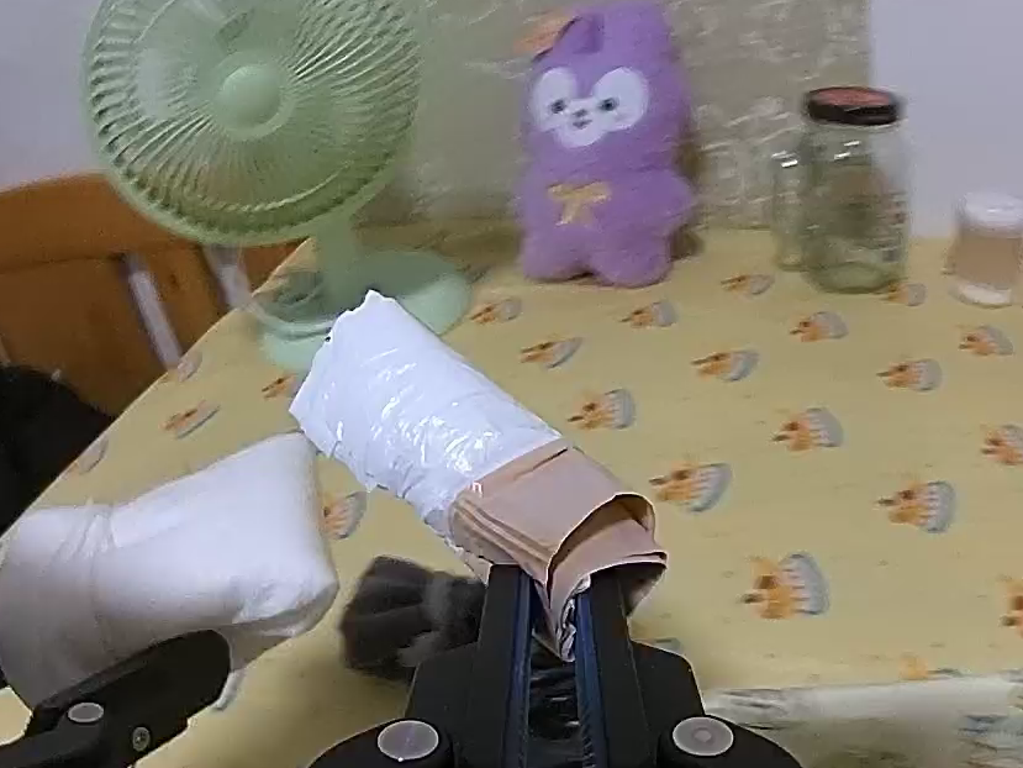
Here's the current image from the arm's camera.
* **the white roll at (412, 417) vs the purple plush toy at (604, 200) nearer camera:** white roll
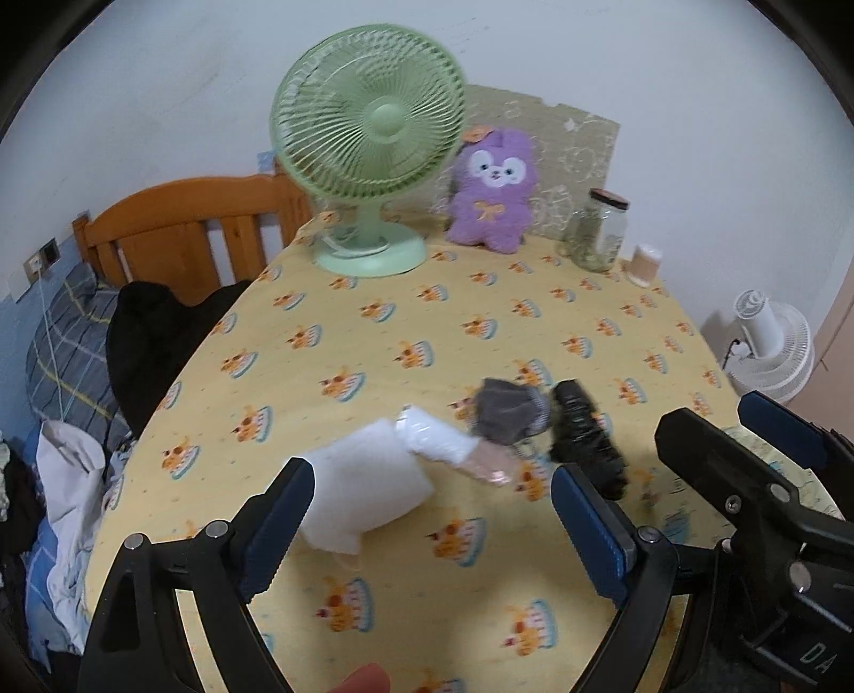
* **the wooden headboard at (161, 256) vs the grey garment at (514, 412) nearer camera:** grey garment
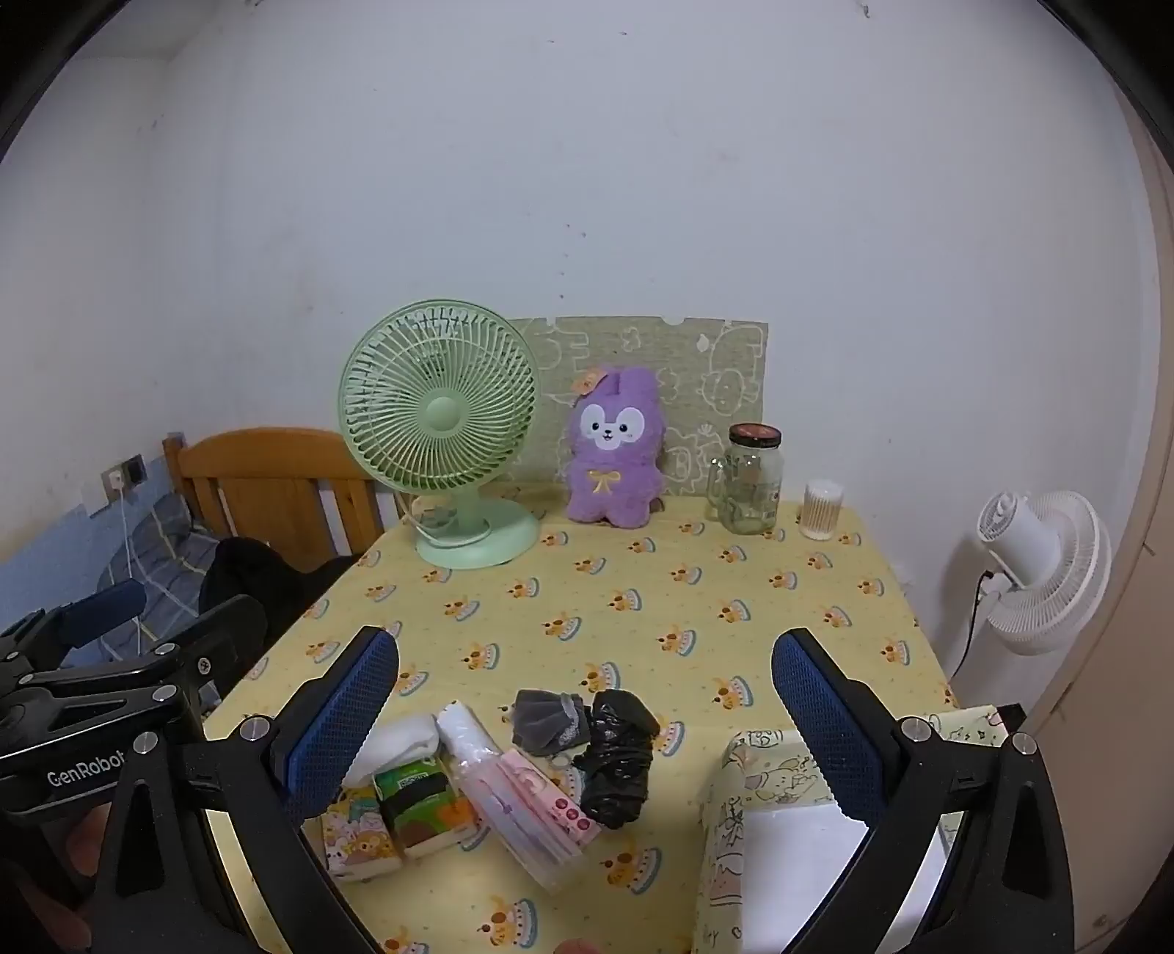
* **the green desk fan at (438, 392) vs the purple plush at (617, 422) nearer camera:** green desk fan
